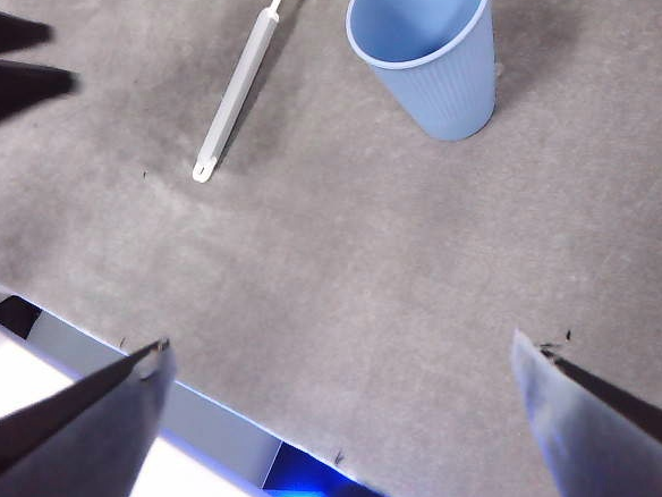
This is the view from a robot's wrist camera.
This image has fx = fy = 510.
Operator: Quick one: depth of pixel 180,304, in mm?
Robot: 435 mm.
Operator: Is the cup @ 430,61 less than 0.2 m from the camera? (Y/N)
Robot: N.
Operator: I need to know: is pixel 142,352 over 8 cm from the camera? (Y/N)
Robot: Y.
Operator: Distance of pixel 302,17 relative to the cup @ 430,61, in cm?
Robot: I'd say 25.3 cm.
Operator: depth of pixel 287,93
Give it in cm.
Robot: Maybe 45.9 cm.
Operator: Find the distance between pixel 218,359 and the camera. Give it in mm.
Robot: Around 402 mm.
